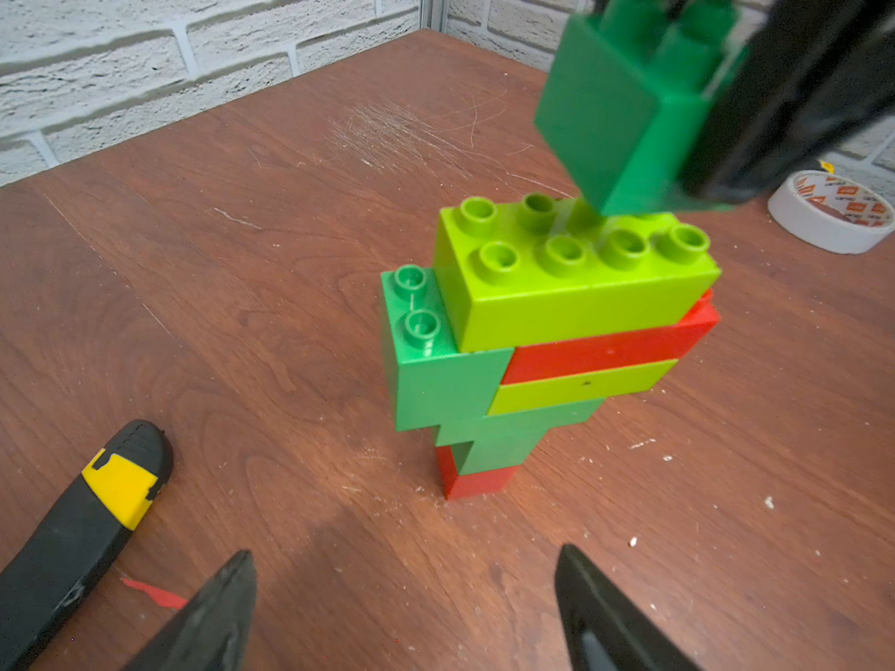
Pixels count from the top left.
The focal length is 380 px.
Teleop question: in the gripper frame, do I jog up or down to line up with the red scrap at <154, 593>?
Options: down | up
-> down
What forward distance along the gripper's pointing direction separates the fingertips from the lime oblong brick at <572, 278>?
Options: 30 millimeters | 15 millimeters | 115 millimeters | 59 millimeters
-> 15 millimeters
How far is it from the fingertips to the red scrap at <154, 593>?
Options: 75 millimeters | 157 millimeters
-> 157 millimeters
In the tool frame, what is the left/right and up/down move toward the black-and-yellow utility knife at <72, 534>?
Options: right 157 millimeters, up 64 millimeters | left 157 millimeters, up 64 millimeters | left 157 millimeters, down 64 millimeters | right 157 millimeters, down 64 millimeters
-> left 157 millimeters, down 64 millimeters
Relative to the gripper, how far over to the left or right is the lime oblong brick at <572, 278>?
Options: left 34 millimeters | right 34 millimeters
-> right 34 millimeters
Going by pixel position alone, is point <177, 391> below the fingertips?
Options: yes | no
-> no
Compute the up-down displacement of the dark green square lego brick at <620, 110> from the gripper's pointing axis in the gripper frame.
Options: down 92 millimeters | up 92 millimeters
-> up 92 millimeters
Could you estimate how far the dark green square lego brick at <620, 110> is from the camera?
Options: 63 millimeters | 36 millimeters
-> 63 millimeters
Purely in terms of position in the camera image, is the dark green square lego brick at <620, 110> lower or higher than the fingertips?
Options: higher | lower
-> higher
